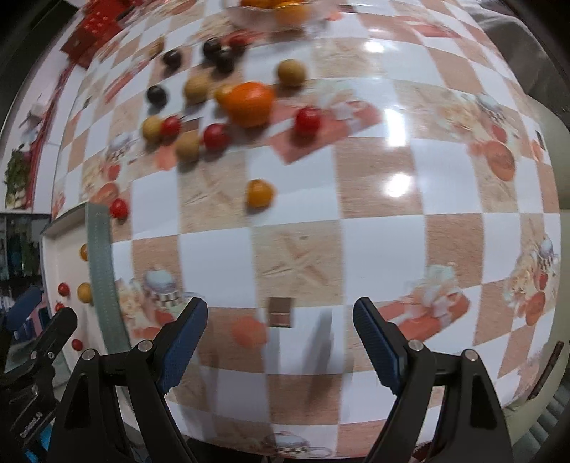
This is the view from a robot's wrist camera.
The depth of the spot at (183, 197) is 17.4 centimeters.
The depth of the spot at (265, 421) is 16.5 centimeters.
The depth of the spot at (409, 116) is 13.7 centimeters.
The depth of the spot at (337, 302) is 15.3 centimeters.
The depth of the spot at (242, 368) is 16.9 centimeters.
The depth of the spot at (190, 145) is 15.2 centimeters.
